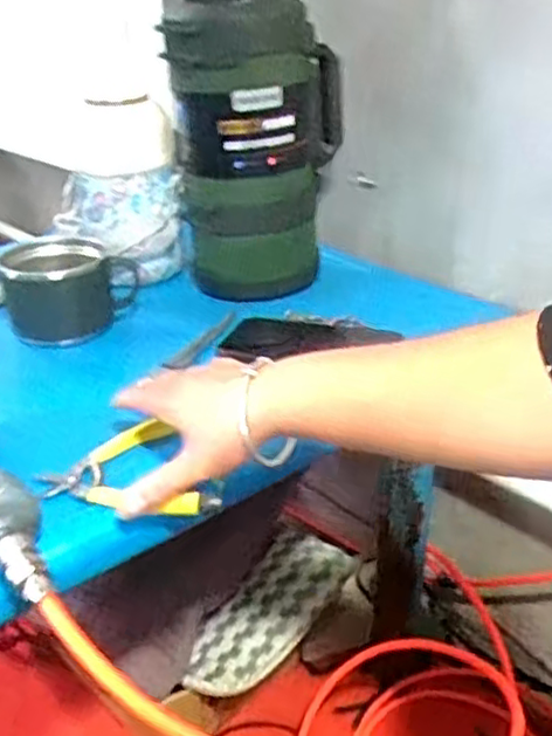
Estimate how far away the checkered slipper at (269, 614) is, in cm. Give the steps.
Opposite edges: (329, 543), (199, 694)
Real span across the view ~ 23.7 cm
Apparent span = sqrt((329 - 199)**2 + (694 - 543)**2) = 199 px
Focal length ~ 760 px
Depth = focal length * real span / apparent span = 760 * 23.7 / 199 = 90.5 cm
